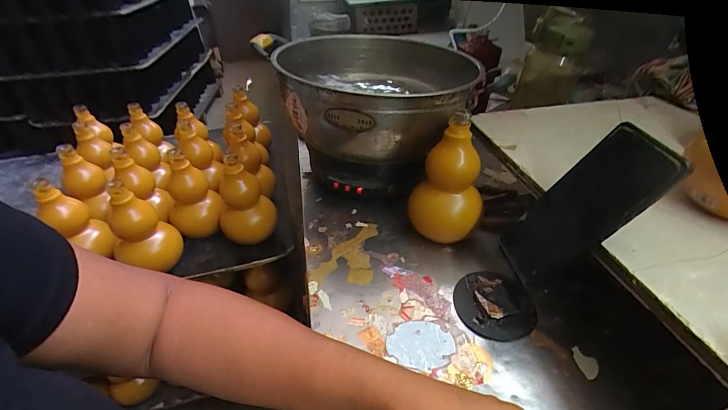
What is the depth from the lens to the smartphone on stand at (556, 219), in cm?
36.8
